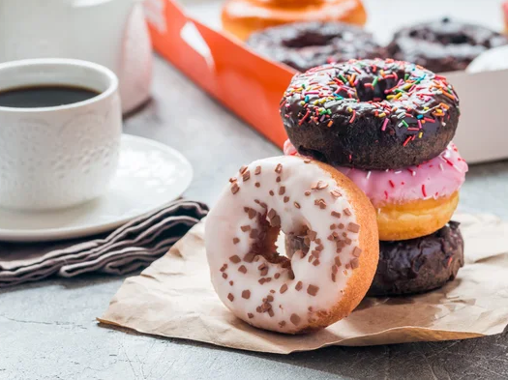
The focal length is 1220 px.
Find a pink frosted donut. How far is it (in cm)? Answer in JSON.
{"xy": [409, 179], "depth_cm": 61.0}
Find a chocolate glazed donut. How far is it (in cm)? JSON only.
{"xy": [371, 113], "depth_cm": 58.9}
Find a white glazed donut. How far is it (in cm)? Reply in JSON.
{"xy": [292, 215], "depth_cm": 58.0}
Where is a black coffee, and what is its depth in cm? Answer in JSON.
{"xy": [39, 96], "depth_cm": 70.9}
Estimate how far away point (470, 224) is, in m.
0.69
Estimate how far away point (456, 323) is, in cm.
59.0
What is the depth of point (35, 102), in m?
0.70
